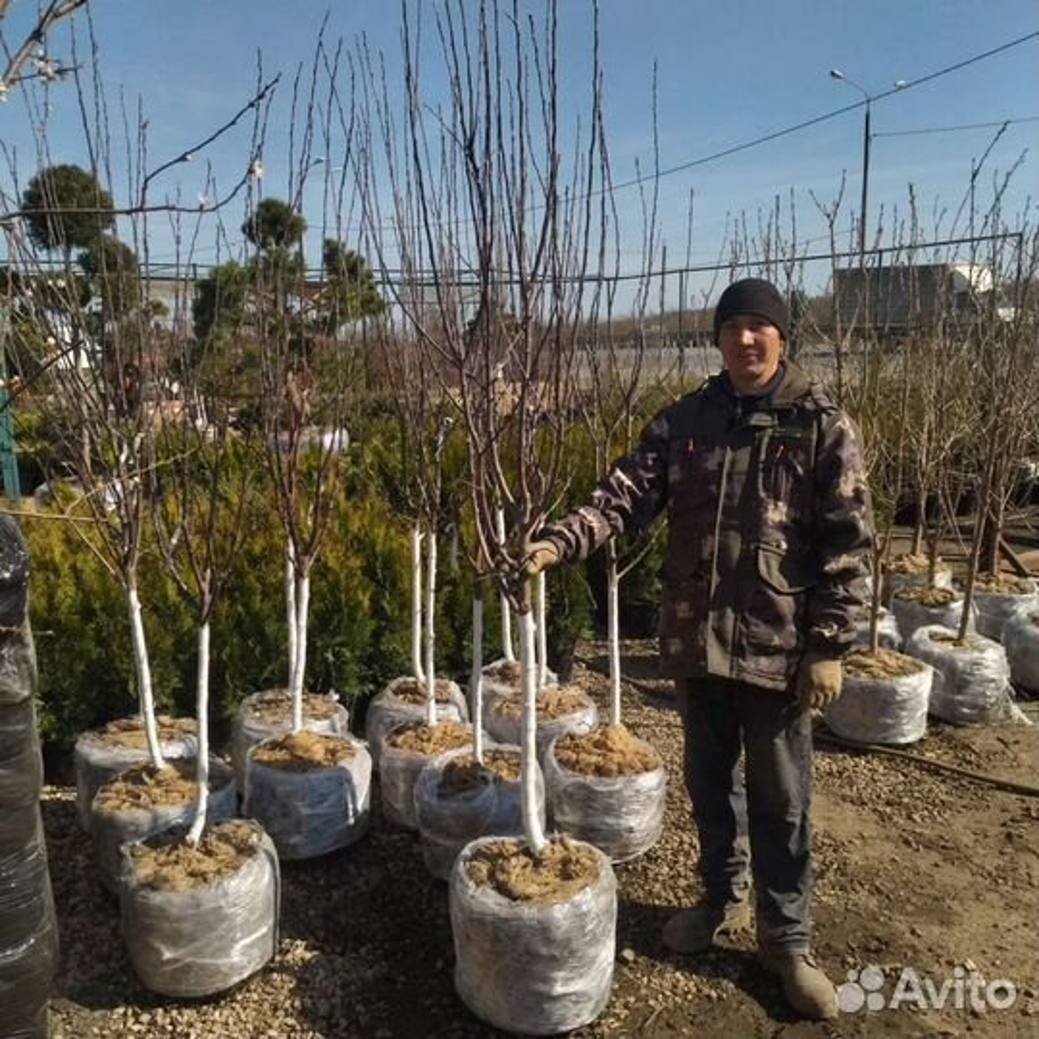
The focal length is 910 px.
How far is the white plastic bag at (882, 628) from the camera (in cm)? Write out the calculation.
Opposite edges: (855, 639), (902, 639)
Real size ≈ 23.8 cm
Size in the image = 902 − 855 = 47 px
Depth = focal length × real size / size in the image = 910 × 23.8 / 47 = 460.8 cm
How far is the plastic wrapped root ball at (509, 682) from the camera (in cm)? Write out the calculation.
Opposite edges: (483, 705), (557, 674)
Real size ≈ 34.2 cm
Size in the image = √((557 − 483)² + (705 − 674)²) = 80 px
Depth = focal length × real size / size in the image = 910 × 34.2 / 80 = 389.0 cm
